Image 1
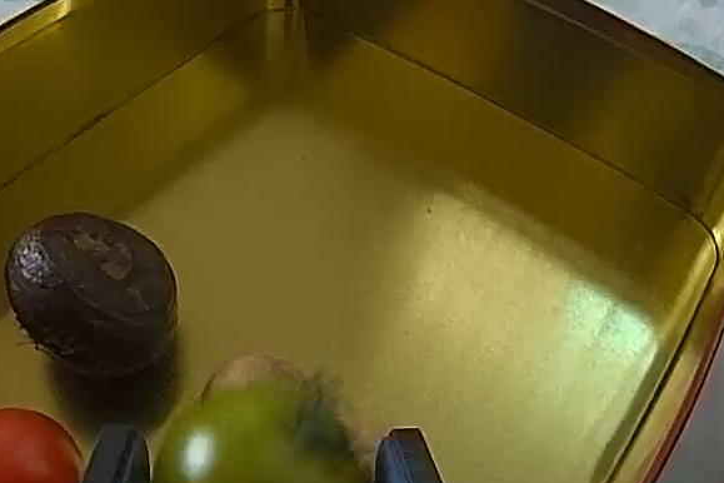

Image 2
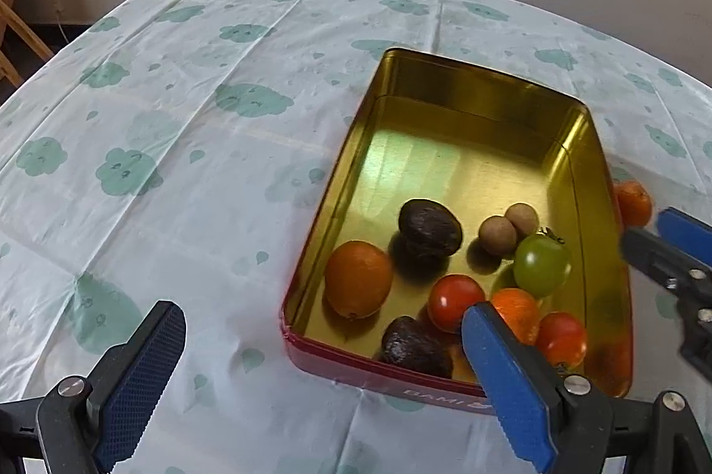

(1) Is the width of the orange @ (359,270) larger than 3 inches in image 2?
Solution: No
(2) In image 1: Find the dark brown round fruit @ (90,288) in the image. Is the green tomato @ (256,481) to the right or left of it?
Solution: right
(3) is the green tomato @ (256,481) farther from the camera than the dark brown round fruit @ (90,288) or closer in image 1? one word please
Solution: closer
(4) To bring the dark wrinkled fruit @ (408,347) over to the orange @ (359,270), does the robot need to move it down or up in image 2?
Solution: up
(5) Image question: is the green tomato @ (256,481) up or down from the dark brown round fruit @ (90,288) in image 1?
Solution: down
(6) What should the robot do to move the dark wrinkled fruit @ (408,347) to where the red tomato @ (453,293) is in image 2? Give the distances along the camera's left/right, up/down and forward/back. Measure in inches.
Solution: right 1.1 / up 0.6 / forward 1.1
